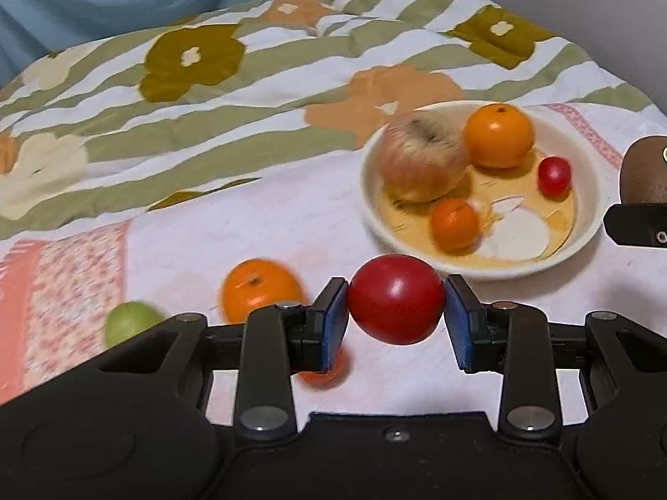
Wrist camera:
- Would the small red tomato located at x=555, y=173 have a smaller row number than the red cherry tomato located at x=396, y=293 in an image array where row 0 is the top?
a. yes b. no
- a
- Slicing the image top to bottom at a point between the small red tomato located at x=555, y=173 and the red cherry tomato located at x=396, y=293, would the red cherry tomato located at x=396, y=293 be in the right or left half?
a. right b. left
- b
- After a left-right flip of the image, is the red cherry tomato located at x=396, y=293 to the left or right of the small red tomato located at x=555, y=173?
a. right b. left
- a
